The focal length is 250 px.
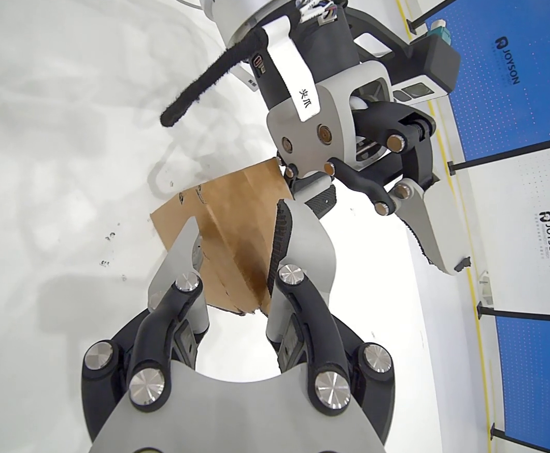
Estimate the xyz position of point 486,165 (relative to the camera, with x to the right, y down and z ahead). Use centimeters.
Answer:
(185.6, -52.9, 221.0)

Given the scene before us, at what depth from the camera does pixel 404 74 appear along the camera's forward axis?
0.174 m

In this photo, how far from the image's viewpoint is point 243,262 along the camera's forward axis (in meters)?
0.141

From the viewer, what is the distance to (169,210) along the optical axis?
164mm

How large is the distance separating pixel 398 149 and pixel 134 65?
8.78 inches

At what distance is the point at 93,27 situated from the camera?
17.7 centimetres

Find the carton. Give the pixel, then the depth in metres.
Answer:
(234,209), 0.145 metres

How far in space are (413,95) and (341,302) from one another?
0.778 feet

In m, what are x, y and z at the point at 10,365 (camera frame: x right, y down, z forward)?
(-0.167, 0.089, 0.135)

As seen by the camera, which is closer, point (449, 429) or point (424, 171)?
point (424, 171)

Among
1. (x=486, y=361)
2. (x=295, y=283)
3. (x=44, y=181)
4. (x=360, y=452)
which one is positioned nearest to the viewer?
(x=360, y=452)

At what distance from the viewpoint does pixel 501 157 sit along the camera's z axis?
6.958 ft

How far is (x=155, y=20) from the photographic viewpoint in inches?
8.23

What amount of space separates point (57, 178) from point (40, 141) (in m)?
0.029

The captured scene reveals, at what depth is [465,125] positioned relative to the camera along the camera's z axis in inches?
87.12

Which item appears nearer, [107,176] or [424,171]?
[424,171]

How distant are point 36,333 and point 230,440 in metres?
0.178

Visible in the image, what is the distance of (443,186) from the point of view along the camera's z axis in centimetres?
12.1
